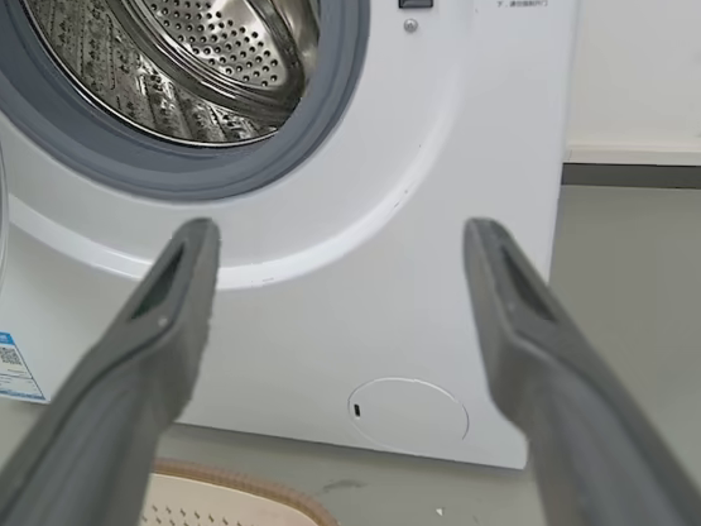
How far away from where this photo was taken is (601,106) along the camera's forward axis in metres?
0.99

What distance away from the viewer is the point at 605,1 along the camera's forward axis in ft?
2.92

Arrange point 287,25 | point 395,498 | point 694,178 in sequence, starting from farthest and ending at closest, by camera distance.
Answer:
point 694,178
point 287,25
point 395,498

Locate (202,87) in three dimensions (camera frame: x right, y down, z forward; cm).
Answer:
(-20.9, -24.6, 85.2)

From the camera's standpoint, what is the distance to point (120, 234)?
0.57 meters

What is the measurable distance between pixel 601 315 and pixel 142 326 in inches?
32.75

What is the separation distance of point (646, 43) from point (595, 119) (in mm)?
137

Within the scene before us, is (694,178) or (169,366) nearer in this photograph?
(169,366)

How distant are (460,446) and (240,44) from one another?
1.877ft

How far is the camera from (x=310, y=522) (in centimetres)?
48.4

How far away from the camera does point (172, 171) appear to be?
0.52 metres

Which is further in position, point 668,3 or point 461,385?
point 668,3

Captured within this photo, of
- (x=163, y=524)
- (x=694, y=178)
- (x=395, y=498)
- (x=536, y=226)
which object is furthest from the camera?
(x=694, y=178)

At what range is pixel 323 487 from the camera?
0.67 metres

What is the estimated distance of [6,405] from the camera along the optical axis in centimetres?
78.7

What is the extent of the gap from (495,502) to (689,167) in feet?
2.23

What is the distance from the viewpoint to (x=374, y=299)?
531mm

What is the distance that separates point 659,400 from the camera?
72.8 cm

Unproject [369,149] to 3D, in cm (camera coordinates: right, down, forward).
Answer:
(1.3, -8.5, 46.5)

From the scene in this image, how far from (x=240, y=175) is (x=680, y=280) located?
67.2 cm

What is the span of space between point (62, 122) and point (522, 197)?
1.287 ft

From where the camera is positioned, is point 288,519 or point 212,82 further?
point 212,82

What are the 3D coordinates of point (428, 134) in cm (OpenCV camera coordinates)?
(5.5, -9.2, 44.2)
